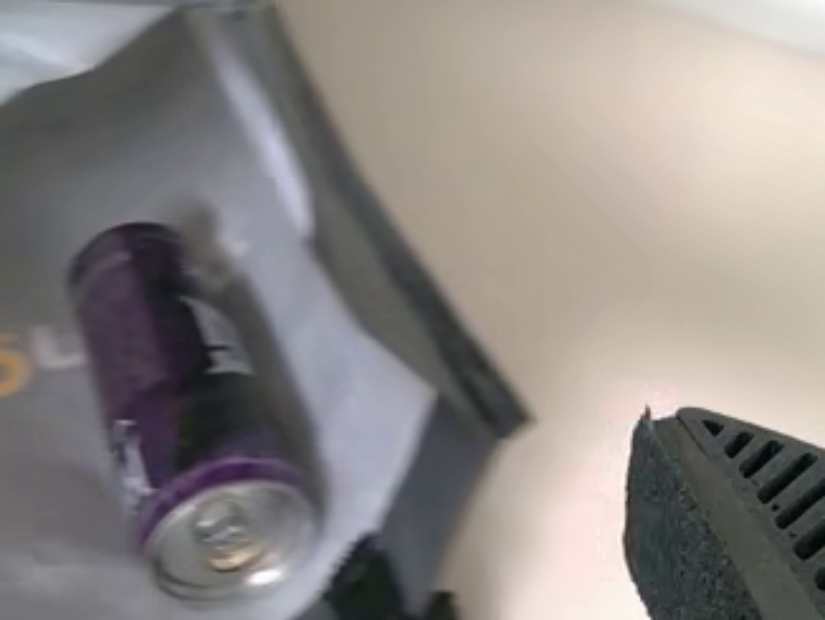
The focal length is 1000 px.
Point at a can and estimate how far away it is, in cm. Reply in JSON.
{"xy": [213, 492], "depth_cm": 31.1}
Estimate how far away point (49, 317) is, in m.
0.426
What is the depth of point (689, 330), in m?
0.375
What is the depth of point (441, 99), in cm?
45.8
